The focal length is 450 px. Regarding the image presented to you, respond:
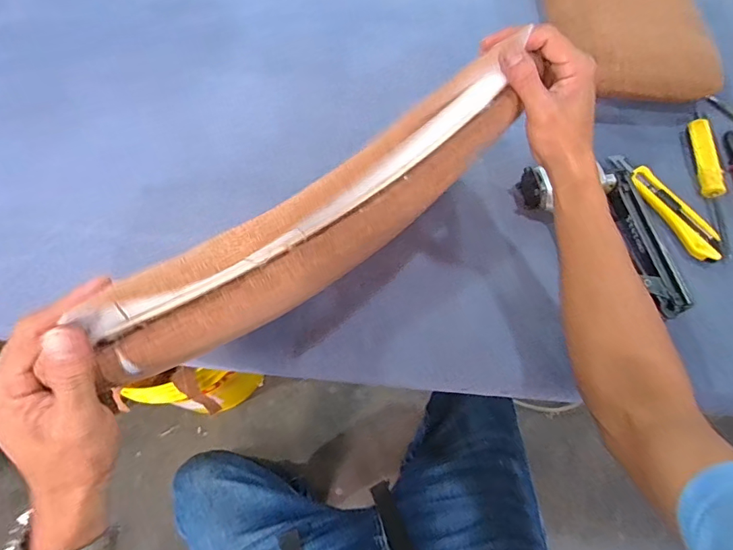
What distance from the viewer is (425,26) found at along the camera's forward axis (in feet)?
2.128

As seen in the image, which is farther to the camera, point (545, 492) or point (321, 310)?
point (545, 492)

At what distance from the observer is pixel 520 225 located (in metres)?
0.529

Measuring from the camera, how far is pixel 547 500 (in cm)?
107.9

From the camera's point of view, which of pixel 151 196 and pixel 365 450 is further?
pixel 365 450

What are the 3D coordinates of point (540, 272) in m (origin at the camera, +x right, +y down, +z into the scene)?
(0.199, -0.004, 0.505)

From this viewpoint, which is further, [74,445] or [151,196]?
[151,196]

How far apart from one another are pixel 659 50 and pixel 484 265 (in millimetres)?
361

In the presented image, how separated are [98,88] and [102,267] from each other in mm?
323

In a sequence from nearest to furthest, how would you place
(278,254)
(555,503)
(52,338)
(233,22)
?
1. (52,338)
2. (278,254)
3. (233,22)
4. (555,503)

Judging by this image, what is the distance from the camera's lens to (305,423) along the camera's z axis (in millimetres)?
1164

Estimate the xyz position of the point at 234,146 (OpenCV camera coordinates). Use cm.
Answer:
(-17.5, -17.2, 59.3)

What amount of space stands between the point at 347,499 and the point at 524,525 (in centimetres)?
60.3

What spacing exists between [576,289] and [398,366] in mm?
198

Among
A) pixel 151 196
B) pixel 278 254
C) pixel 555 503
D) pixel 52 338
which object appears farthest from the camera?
pixel 555 503

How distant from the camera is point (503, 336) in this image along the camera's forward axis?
478 millimetres

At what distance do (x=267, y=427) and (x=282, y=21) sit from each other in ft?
3.066

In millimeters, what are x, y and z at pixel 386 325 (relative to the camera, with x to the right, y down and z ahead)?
(22, 54, 495)

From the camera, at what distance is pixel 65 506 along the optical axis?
0.288 m

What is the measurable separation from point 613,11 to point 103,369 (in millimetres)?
724

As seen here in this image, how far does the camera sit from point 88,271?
1.702ft

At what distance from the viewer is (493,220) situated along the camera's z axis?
53.3cm

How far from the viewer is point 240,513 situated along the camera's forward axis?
2.029ft
